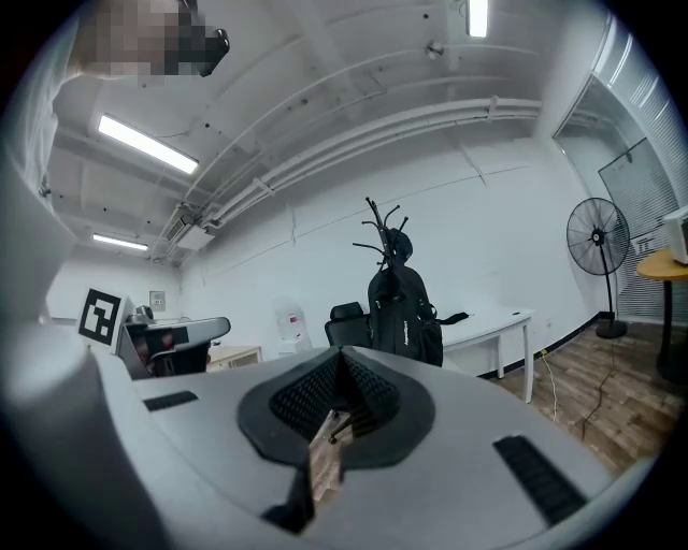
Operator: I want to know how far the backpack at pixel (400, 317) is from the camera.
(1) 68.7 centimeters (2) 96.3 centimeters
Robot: (1)
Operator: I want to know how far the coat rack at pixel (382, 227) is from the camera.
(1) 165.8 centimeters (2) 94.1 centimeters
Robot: (2)
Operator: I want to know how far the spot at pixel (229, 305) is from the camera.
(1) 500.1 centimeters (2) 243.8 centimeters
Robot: (2)
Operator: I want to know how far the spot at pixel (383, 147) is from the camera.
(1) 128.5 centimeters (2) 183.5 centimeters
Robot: (2)
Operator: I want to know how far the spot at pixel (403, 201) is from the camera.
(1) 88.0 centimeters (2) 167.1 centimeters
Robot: (2)
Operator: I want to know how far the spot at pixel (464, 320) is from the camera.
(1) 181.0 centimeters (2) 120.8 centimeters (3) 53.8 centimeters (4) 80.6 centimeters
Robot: (2)
